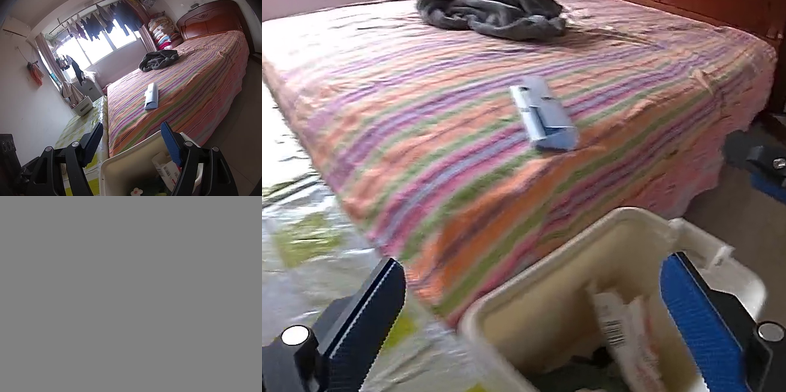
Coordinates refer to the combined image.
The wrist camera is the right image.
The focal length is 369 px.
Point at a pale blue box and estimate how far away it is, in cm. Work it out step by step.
Position in the image: (541, 112)
Opposite edges: (522, 124), (564, 107)
Apparent size = √((564 − 522)² + (124 − 107)²) = 45 px
Actual size ≈ 5.4 cm
Distance from the camera = focal length × actual size ÷ apparent size = 369 × 5.4 ÷ 45 = 44.3 cm
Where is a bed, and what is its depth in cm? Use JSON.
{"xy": [473, 125], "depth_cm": 46.1}
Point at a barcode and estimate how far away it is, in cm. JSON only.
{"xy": [615, 331], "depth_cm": 31.3}
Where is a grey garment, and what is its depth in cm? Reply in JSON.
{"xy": [491, 5], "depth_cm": 91.0}
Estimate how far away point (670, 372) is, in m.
0.316
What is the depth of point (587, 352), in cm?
36.0
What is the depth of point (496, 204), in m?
0.345
